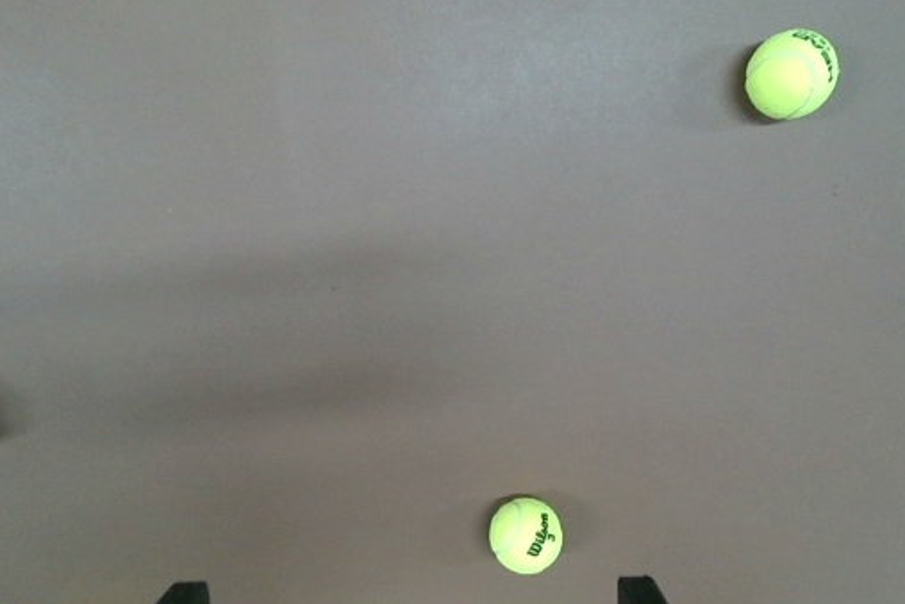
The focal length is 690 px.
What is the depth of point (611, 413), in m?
0.651
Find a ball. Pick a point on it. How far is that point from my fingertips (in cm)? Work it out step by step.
Where the fingertips would meet: at (415, 588), depth ≈ 16.4 cm
Ball: at (791, 70), depth ≈ 52.2 cm
Forward = object depth - fingertip depth = 52.2 - 16.4 = 35.8 cm
Right of the fingertips ≈ 26.2 cm
Down from the fingertips ≈ -26.2 cm
Total distance = √(forward² + right² + down²) = √(35.8² + 26.2² + (-26.2)²) = 51.5 cm
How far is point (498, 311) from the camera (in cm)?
62.2
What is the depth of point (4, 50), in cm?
55.3
